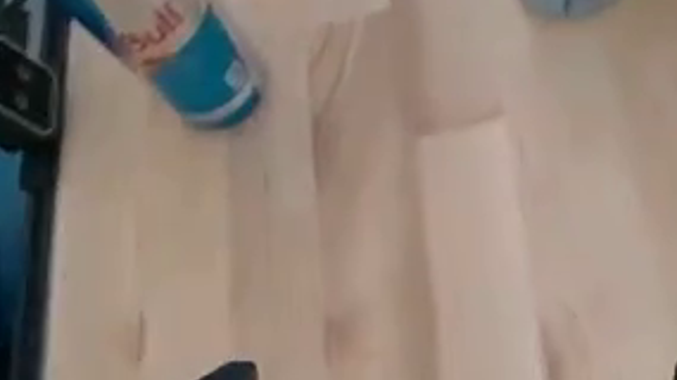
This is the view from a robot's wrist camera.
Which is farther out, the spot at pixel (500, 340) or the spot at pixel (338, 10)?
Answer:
spot at pixel (338, 10)
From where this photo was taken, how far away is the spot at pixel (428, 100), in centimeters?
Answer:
36.0
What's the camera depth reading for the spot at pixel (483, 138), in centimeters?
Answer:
34.1
